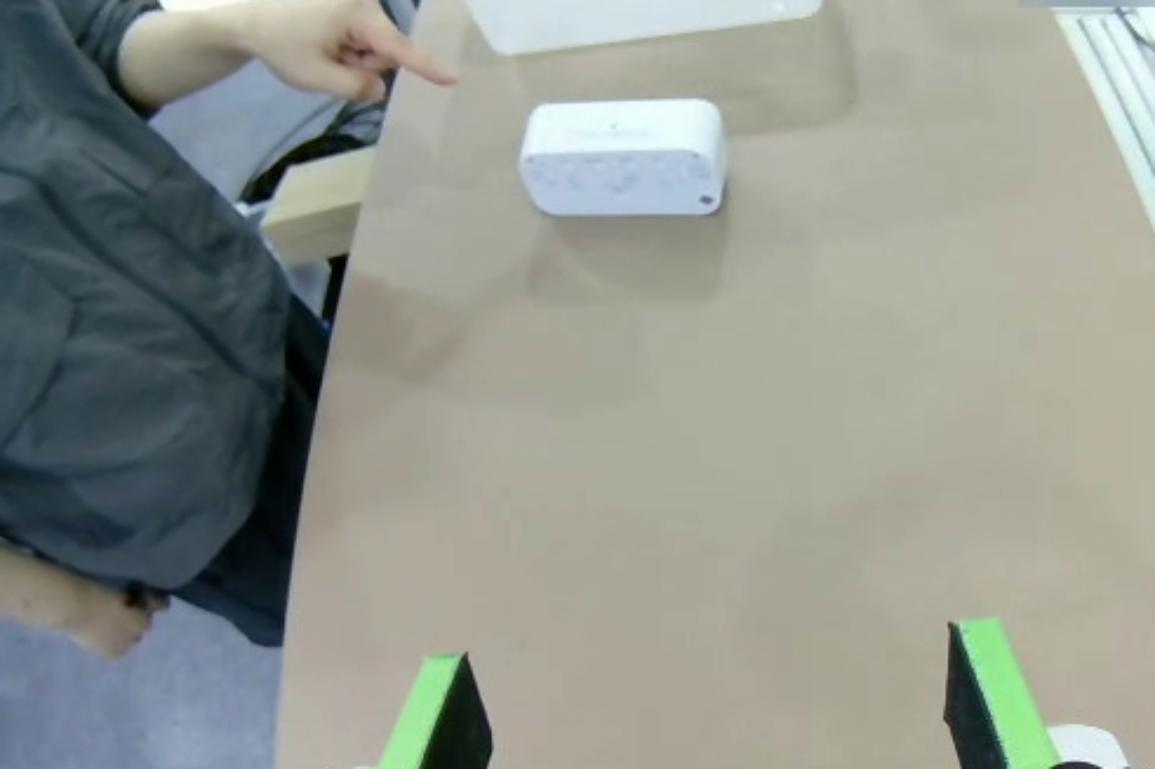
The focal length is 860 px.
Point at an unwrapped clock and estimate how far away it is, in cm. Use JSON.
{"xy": [622, 156], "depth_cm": 53.7}
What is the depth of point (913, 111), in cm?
61.6
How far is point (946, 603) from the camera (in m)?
0.451
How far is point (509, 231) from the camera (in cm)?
60.5
